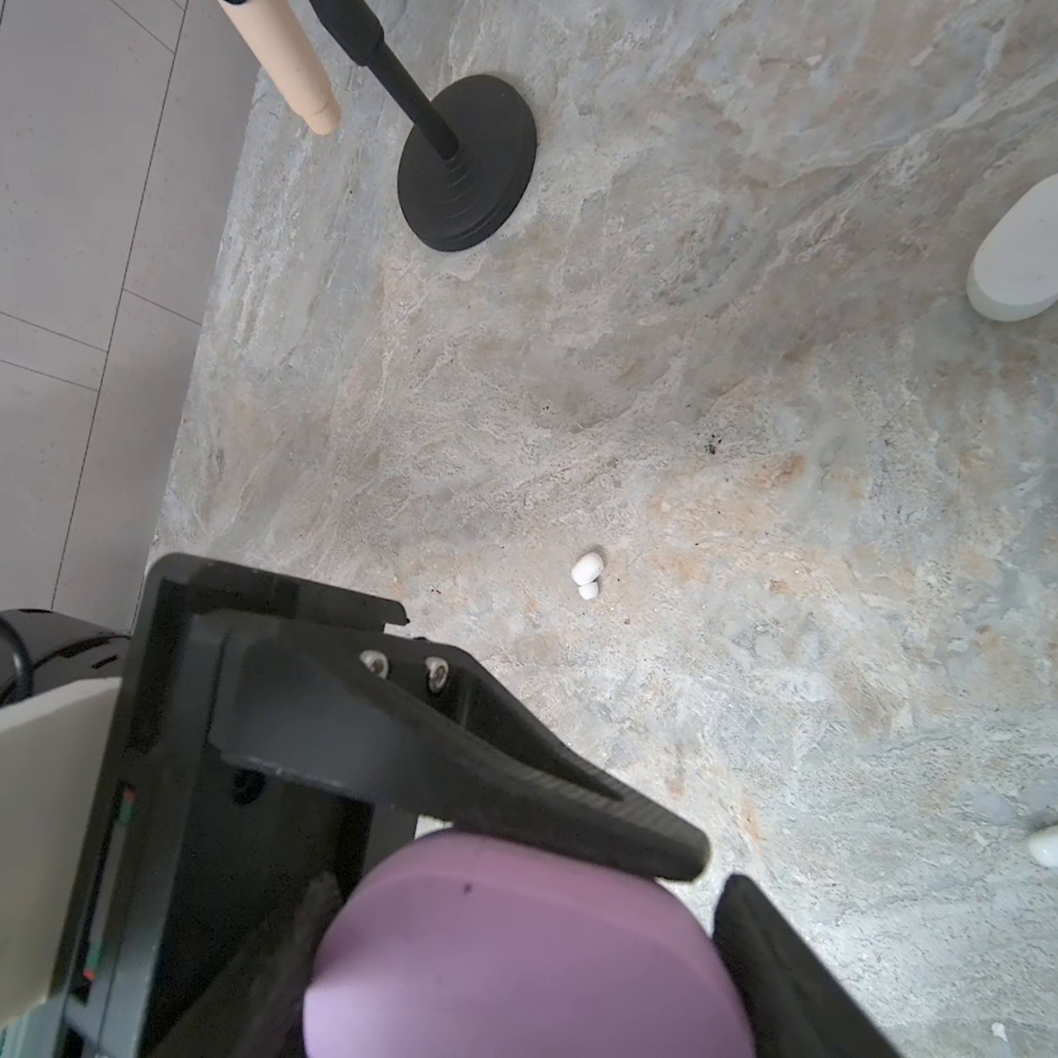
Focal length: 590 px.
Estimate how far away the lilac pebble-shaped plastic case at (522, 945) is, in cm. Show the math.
Actual span ≈ 5.4 cm
Edge pixels: (318, 945), (714, 945)
Span in pixels = 714 − 318 = 396 px
Distance = focal length × actual span / span in pixels = 590 × 5.4 / 396 = 8.0 cm
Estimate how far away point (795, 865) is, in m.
0.317
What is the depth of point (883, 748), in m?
0.302
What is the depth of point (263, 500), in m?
0.537
